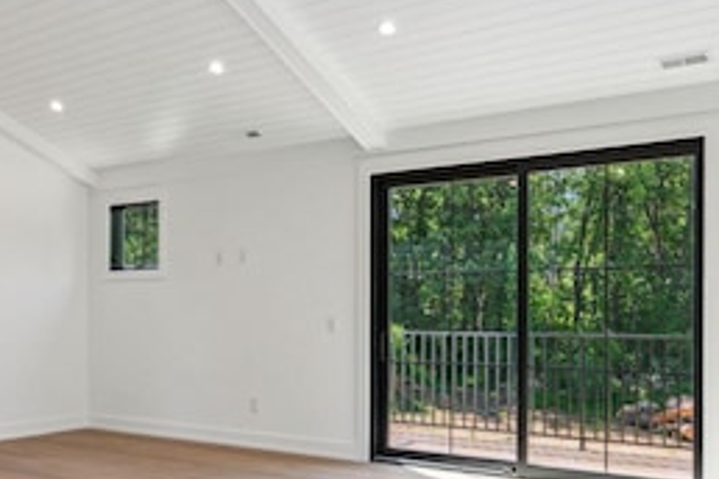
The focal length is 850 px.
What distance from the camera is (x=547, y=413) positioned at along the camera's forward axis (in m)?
6.12

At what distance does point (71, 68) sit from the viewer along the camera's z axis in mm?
6318

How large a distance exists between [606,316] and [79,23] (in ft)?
13.3

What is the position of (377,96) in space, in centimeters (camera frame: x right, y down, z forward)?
(8, -99, 627)

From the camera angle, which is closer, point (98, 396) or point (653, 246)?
point (653, 246)

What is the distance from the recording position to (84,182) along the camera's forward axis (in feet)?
26.7

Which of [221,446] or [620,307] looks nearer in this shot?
[620,307]

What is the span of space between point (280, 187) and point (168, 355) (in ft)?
6.22

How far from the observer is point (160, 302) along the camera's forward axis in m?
7.74

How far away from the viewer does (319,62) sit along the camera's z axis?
573cm

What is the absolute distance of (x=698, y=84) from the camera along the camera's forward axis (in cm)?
570

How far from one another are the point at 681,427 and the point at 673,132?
1.87 meters

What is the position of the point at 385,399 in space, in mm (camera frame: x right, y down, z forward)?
(180, 1272, 6713)

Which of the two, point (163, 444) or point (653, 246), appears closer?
point (653, 246)

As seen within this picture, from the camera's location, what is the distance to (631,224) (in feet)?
19.7

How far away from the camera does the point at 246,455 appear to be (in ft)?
22.3

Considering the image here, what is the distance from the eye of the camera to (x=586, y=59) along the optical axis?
5521mm

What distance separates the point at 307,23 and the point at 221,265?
2.67 meters

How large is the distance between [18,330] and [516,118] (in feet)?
15.1

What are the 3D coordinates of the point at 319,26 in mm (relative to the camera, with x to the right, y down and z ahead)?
(-292, -1307, 5495)

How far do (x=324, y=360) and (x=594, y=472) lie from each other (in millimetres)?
2140
